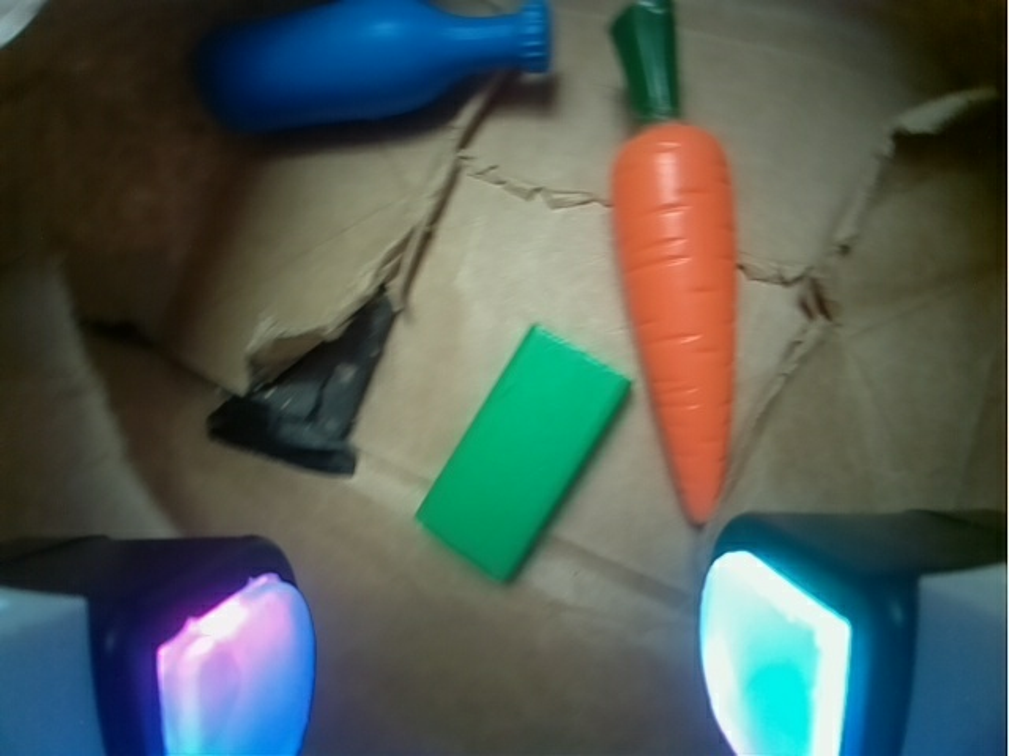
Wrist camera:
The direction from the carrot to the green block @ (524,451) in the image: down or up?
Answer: Down.
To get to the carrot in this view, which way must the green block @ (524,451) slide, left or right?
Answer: Right.
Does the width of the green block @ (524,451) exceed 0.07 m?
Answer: No.
